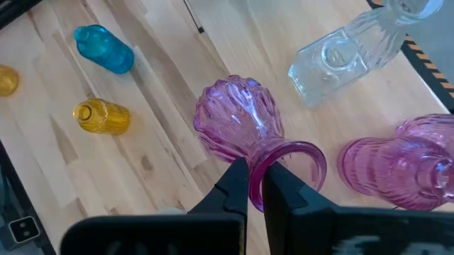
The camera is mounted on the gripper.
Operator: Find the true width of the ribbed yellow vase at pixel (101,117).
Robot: About 57 mm.
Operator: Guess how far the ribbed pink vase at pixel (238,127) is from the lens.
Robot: About 128 mm.
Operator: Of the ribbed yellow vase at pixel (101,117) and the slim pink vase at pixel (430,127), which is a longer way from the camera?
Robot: The ribbed yellow vase.
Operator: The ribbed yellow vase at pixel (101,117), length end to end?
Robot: About 97 mm.
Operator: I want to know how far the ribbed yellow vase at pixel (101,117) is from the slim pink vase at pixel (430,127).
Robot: About 442 mm.
